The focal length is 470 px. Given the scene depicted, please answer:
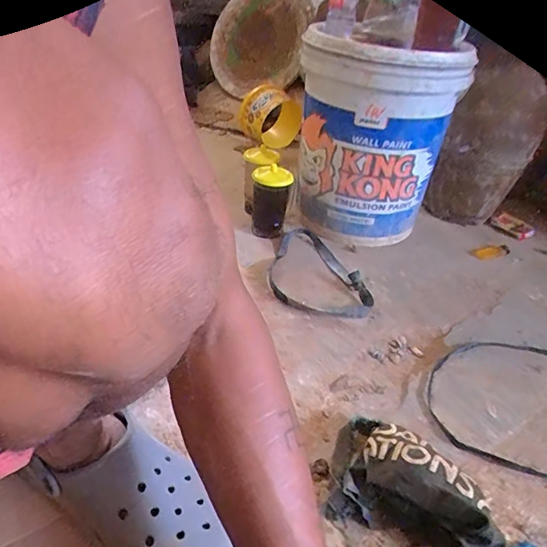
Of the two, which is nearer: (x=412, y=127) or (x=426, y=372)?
(x=426, y=372)

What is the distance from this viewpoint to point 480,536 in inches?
16.78

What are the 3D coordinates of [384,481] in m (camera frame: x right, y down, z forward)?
(0.116, 0.217, 0.490)

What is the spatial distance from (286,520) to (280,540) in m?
0.012

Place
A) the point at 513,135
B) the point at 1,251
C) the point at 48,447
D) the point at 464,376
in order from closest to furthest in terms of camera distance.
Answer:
1. the point at 1,251
2. the point at 48,447
3. the point at 464,376
4. the point at 513,135

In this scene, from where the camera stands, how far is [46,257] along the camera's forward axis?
11.5 centimetres

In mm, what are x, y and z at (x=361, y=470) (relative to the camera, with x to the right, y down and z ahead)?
(95, 214, 509)

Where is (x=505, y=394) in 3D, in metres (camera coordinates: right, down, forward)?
(0.322, 0.167, 0.650)

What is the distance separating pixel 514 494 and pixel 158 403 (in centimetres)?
42.3

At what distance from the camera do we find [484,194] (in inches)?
41.43

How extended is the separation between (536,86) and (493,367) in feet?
2.097

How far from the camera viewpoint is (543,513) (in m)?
0.509

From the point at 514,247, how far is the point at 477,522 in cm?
75.1

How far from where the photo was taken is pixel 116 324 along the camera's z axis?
0.136 m

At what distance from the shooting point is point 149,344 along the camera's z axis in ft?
0.495

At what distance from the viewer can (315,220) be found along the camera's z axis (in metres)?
1.008

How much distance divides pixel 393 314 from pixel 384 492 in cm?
36.7

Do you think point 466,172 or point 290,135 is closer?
point 466,172

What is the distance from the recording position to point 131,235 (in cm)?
13.1

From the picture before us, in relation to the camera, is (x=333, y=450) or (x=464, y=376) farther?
(x=464, y=376)

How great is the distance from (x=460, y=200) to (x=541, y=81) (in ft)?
0.955

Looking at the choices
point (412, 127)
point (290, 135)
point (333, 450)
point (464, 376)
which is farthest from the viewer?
point (290, 135)

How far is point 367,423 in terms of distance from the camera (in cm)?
57.4
